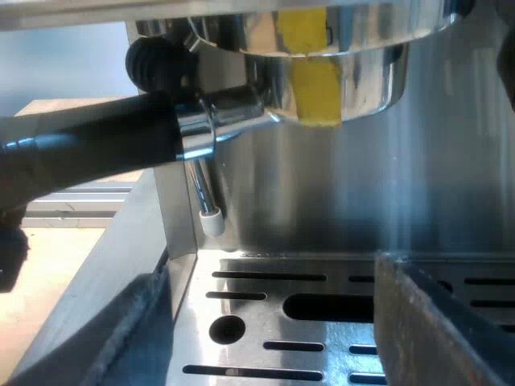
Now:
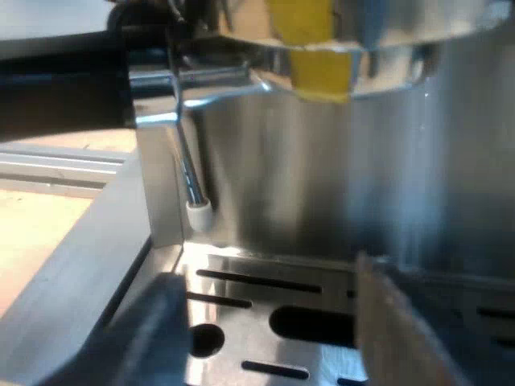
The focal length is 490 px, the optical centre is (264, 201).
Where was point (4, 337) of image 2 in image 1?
[45, 347]
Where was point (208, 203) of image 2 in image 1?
[219, 212]
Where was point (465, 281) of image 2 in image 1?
[450, 259]
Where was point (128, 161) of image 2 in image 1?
[134, 189]
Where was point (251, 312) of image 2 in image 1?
[266, 302]
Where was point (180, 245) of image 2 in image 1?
[194, 254]
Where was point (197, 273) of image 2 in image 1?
[213, 275]
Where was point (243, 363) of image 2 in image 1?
[265, 344]
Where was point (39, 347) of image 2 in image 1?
hidden
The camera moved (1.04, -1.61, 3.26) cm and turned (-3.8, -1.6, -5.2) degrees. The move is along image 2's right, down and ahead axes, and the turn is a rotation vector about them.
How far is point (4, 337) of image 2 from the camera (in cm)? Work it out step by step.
Match in image 1: (45, 347)
Lens distortion: small
Without the rotation = (45, 347) rotated by (3.8, 1.6, 5.2) degrees = (54, 292)
Parallax in x = 54 - 4 = 50 px
Pixels from centre = 54 - 264 = -210 px
Depth = (focal length × move right - pixels from centre × move ahead) / parallax = (490 × 1.04 - (-210) × 3.26) / 50 = (509.6 - (-684.6)) / 50 = 1194.2 / 50 = 23.9 cm
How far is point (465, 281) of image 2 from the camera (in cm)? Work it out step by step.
Match in image 1: (450, 259)
Lens distortion: small
Without the rotation = (450, 259) rotated by (3.8, 1.6, 5.2) degrees = (460, 244)
Parallax in y = 244 - 281 = -37 px
Pixels from centre = 244 - 201 = 43 px
Depth = (focal length × move down - pixels from centre × move ahead) / parallax = (490 × (-1.61) - 43 × 3.26) / (-37) = (-788.9 - 140.18) / (-37) = -929.08 / (-37) = 25.1 cm
